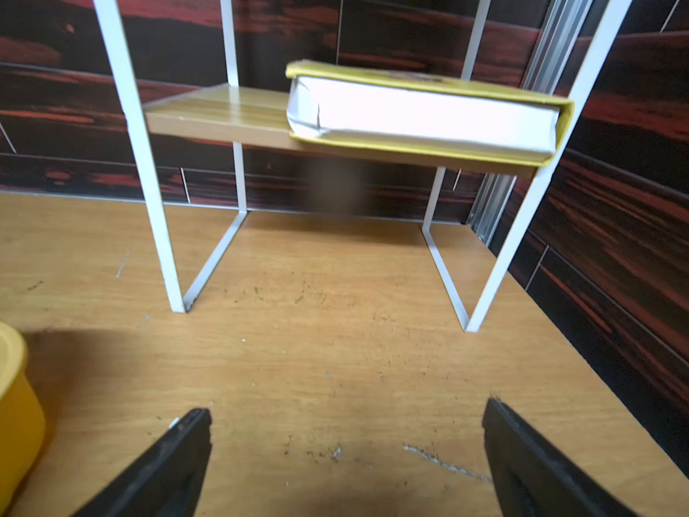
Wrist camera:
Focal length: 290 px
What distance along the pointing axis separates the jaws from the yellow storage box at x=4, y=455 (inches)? Around 0.8 in
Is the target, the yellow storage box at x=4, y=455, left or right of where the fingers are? Left
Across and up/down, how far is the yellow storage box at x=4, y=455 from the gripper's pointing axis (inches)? 6.5 in to the left; 2.2 in down
